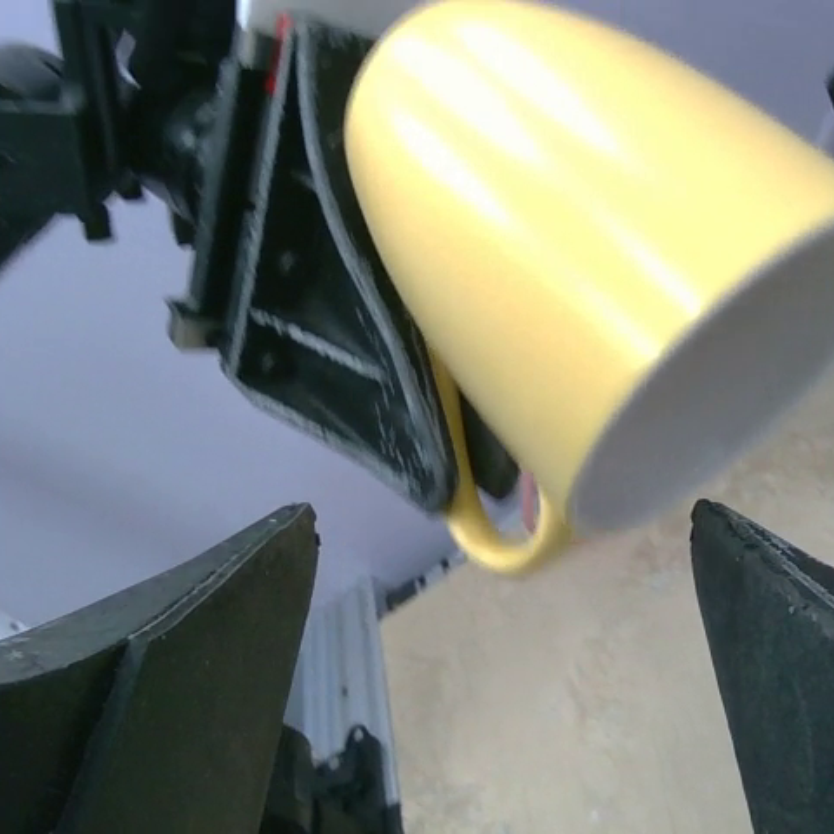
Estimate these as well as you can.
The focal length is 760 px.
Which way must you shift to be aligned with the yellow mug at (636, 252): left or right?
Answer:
right
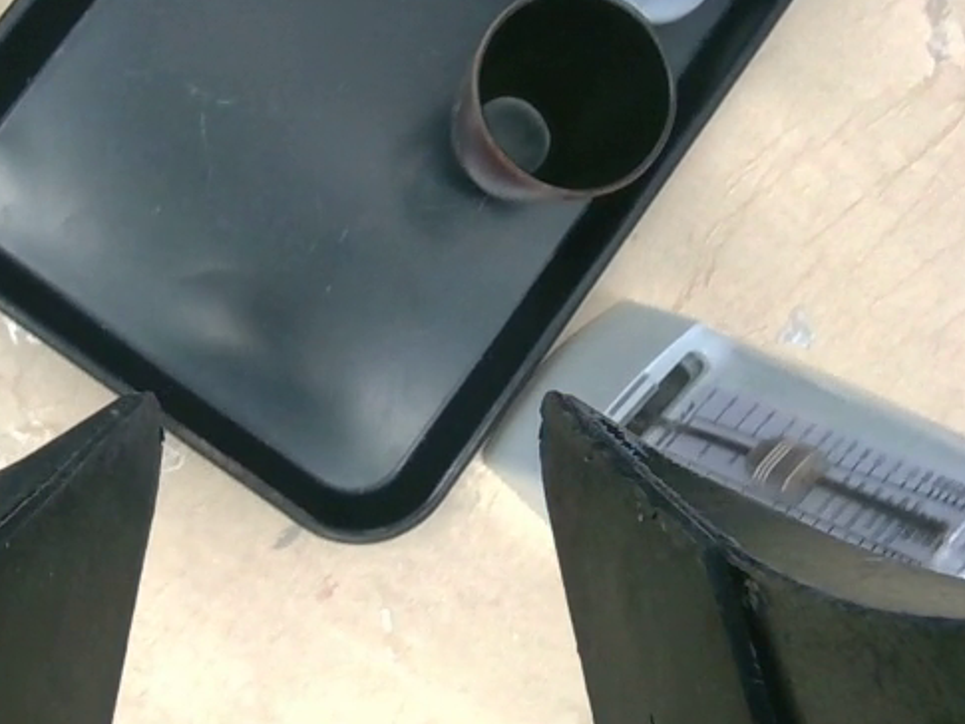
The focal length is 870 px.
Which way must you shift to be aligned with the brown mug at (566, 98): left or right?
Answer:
right
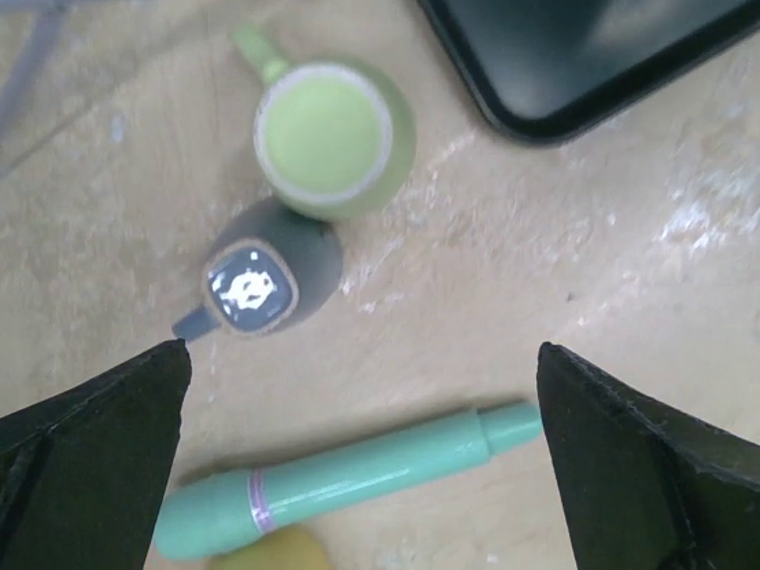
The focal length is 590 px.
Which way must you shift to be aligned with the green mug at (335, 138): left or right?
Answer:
left
